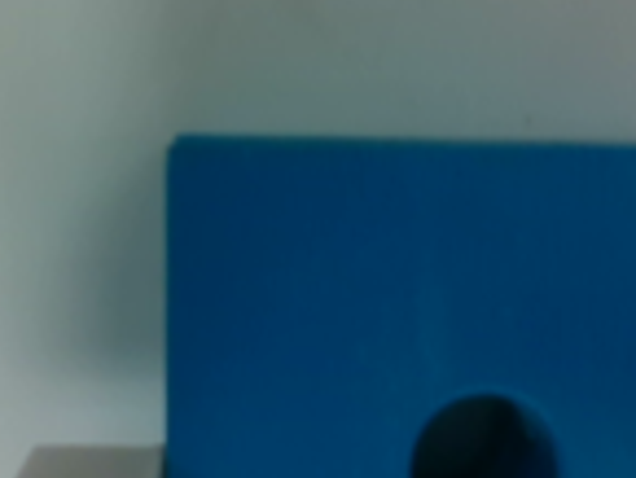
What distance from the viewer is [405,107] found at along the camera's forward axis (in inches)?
6.72

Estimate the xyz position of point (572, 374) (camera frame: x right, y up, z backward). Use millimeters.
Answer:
(27, -14, -148)

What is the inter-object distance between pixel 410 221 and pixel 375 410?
21 mm

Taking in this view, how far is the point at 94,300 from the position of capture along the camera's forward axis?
170 mm

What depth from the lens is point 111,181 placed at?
16.8 cm

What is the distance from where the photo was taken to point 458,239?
0.146 m

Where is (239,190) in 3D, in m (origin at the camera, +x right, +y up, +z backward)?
(-0.008, 0.005, -0.143)

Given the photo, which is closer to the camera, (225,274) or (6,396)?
(225,274)

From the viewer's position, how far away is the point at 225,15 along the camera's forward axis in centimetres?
16.7

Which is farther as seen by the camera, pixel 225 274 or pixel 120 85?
pixel 120 85

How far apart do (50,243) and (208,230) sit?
0.033m

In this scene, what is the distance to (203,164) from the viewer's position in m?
0.142

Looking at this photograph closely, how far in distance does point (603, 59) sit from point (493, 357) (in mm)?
47

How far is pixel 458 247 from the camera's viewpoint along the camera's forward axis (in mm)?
146

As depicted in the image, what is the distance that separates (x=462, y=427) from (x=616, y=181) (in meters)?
0.038

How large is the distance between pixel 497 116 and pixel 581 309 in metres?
0.034

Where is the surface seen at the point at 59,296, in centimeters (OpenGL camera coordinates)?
(-3.3, -0.7, -16.9)

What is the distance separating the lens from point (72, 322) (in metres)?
0.170

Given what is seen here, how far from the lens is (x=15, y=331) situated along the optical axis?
0.169 m

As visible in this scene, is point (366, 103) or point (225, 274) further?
point (366, 103)
